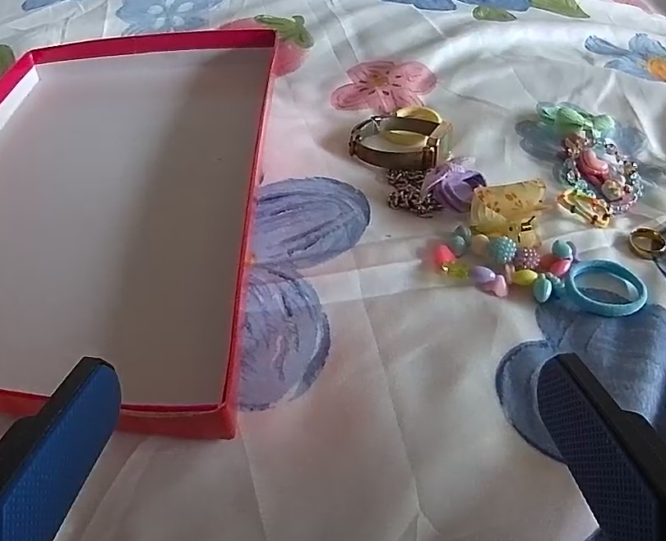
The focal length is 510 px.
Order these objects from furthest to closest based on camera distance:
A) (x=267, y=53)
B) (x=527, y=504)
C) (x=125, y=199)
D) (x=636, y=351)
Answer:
(x=267, y=53)
(x=125, y=199)
(x=636, y=351)
(x=527, y=504)

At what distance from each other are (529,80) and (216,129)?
252 mm

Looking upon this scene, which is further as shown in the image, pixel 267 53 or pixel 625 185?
pixel 267 53

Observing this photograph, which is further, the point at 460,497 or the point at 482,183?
the point at 482,183

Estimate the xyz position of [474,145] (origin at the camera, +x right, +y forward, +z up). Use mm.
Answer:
(91, 314, 78)

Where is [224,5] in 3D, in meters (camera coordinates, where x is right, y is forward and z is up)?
(-0.113, 0.468, 0.269)

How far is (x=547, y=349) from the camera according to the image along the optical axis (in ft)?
0.647

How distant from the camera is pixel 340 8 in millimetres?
461

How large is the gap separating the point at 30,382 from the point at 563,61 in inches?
18.17

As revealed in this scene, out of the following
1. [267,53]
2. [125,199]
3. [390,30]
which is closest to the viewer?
[125,199]

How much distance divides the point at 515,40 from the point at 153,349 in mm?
412

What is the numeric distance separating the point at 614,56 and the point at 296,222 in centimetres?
39.1

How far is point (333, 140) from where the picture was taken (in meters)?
0.301

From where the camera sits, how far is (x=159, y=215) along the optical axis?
251 millimetres

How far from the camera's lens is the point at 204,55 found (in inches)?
14.08

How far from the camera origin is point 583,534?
14.5 cm

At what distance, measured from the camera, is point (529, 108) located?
34.4 centimetres

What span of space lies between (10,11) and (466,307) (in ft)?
1.938

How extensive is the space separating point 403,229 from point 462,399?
0.094m

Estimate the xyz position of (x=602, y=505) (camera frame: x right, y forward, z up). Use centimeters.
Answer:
(4.9, 7.8, -4.4)

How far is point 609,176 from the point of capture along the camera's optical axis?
0.279 m

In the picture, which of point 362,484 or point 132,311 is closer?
point 362,484

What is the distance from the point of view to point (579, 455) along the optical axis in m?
0.089
